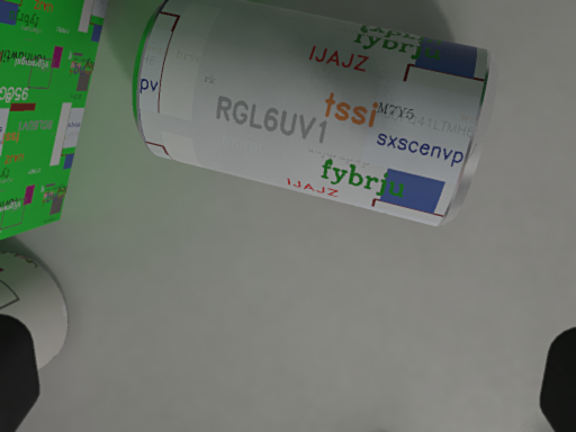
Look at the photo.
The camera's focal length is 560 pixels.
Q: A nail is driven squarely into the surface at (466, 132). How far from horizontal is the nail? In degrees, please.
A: 83°
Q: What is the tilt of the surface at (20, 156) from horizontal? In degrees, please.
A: 90°
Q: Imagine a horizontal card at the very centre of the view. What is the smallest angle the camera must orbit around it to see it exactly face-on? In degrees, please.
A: 16°
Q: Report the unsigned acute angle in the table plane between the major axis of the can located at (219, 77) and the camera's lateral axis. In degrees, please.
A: 12°
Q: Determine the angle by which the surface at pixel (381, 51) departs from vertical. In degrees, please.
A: 44°
